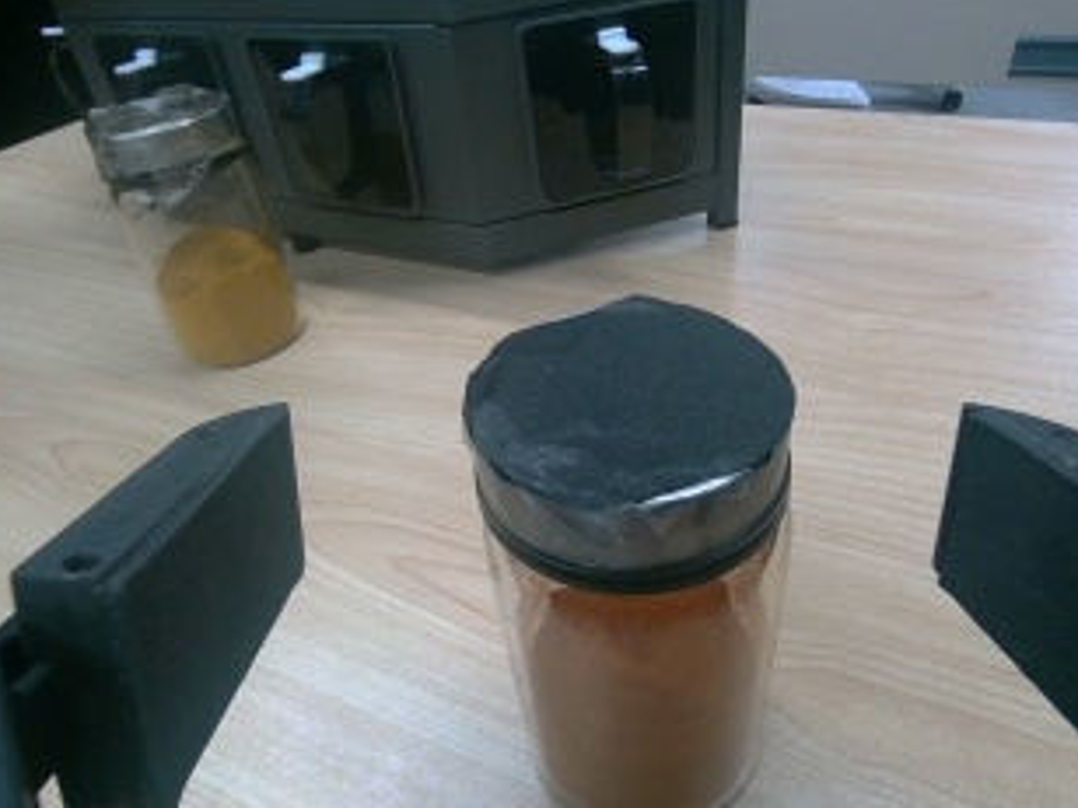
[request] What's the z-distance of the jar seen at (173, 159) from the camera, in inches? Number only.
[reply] 10.9
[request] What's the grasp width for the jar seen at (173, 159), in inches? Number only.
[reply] 2.0
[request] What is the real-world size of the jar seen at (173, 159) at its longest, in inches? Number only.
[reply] 4.2
